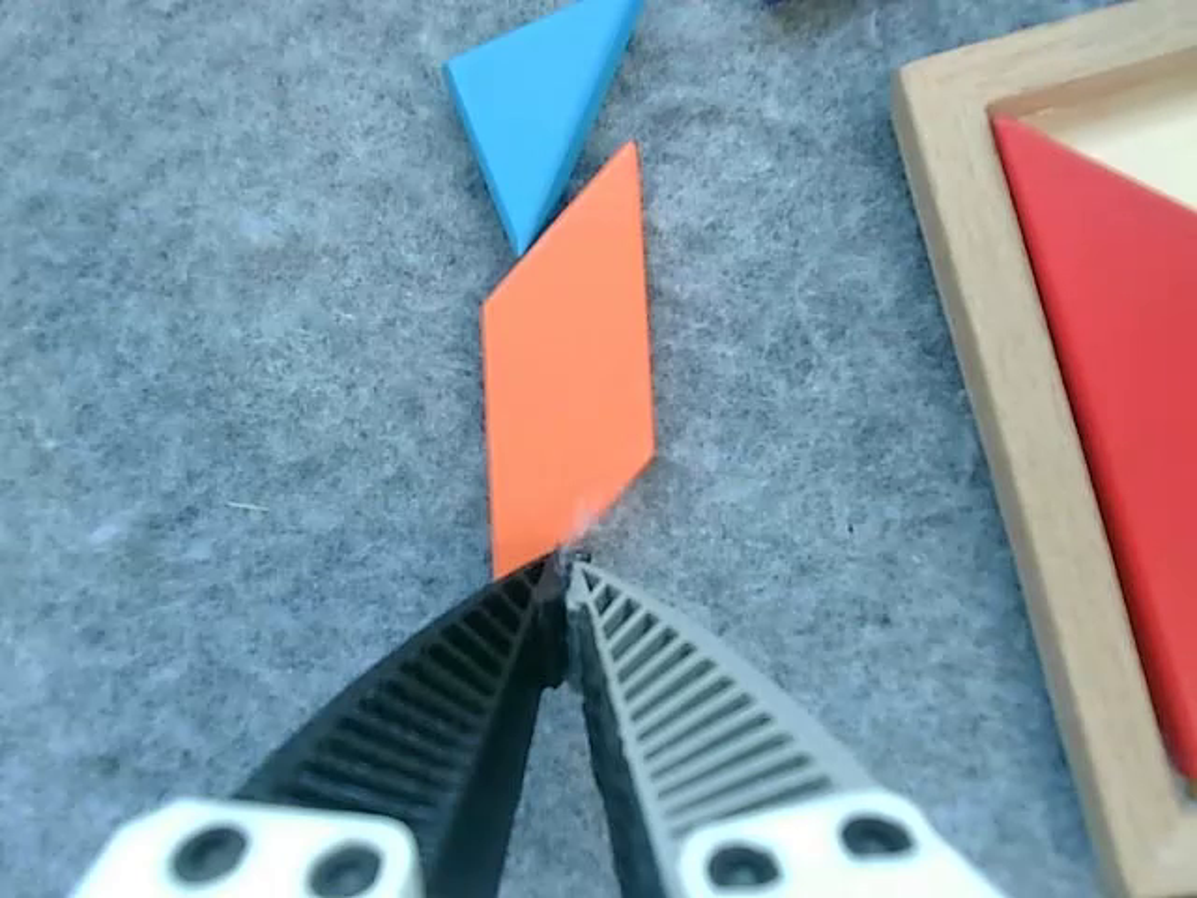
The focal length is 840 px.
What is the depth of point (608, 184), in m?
0.126
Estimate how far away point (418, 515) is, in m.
0.134
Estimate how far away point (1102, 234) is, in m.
0.117
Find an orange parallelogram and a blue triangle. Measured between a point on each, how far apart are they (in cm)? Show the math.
Orange parallelogram: pixel (567, 367), depth ≈ 12.4 cm
Blue triangle: pixel (541, 92), depth ≈ 12.9 cm
Gap across the image ≈ 4.2 cm
Depth gap = 12.9 − 12.4 = 0.5 cm
Total distance = √(gap across the image² + depth gap²) = √(4.2² + 0.5²) = 4.2 cm
